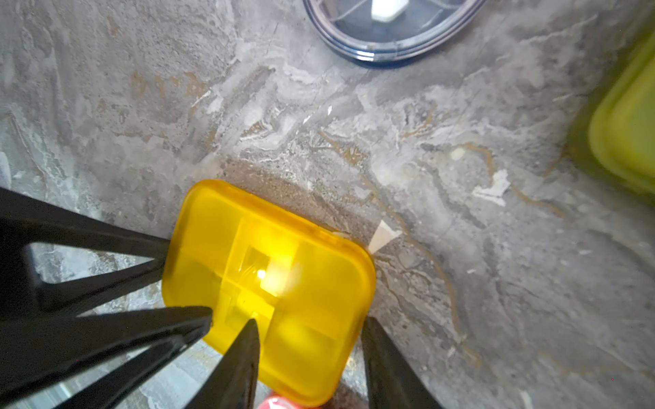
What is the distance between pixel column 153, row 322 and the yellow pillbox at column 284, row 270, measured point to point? That's roughly 5.0 centimetres.
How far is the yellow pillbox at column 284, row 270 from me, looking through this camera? Looks like 10.0 centimetres.
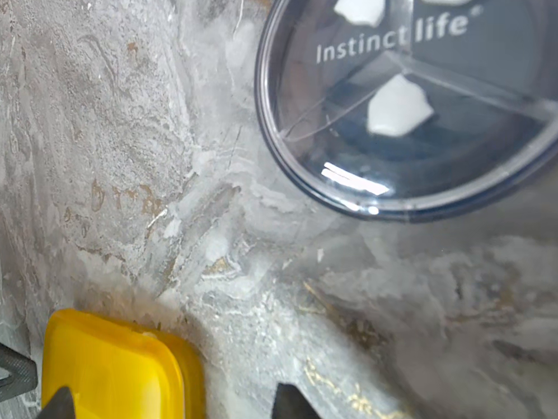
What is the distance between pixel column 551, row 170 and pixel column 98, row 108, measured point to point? That's roughly 18.1 centimetres.
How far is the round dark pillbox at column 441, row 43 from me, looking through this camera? Looks like 9.5 centimetres.
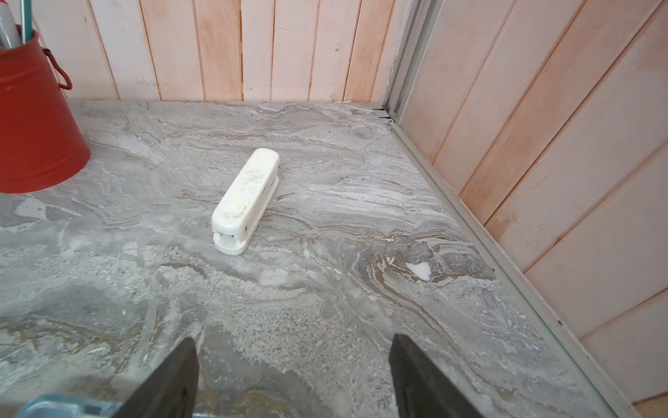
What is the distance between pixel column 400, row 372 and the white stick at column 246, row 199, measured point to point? That's roughly 17.4 centimetres.
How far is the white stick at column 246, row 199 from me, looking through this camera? Looks like 22.6 centimetres.
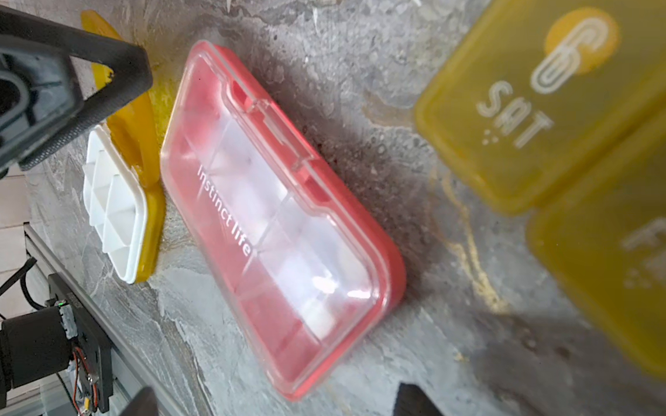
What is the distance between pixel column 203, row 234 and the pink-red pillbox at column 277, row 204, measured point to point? That's roughly 5.0 centimetres.
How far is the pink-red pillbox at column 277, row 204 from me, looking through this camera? Looks like 12.2 centimetres.
